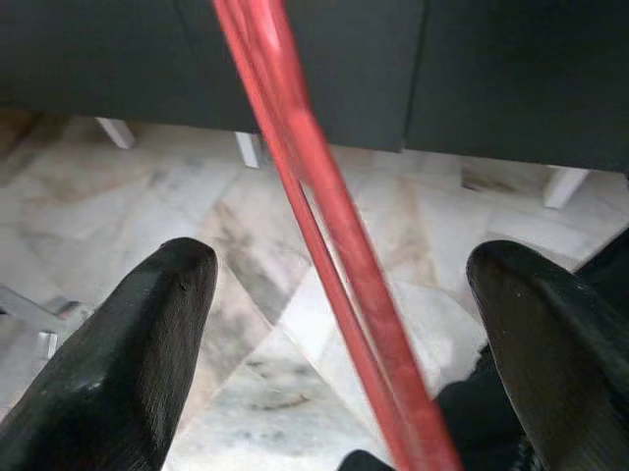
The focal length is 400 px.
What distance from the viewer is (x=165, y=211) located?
999 mm

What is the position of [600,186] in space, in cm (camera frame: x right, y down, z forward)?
(66.7, -11.4, 93.7)

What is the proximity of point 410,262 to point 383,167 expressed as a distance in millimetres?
276

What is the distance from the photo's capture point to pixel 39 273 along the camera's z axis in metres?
0.93

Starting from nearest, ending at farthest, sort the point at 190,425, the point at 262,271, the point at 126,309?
the point at 126,309 → the point at 190,425 → the point at 262,271

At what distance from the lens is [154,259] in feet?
0.27

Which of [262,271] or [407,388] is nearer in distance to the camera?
[407,388]

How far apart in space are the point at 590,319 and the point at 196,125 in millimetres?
866

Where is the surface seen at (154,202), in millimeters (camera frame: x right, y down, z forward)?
(-421, -83, 1016)

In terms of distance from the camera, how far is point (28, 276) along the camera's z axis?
3.056ft

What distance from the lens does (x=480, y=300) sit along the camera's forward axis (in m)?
0.10

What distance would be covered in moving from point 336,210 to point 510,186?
3.315ft

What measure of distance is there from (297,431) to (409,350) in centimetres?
73.9

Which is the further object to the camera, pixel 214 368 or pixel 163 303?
pixel 214 368

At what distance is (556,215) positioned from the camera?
90.9 cm

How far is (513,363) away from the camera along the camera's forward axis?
0.08 metres

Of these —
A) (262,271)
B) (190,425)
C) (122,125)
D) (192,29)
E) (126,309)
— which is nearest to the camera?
(126,309)

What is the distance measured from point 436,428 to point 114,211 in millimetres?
1093

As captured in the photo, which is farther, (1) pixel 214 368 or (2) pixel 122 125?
(2) pixel 122 125

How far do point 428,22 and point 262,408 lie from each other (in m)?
0.71

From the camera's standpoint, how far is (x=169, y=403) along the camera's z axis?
0.07 metres

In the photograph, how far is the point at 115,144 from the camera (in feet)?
3.75

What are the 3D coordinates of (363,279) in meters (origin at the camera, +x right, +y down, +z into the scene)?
(0.008, 0.008, 0.075)
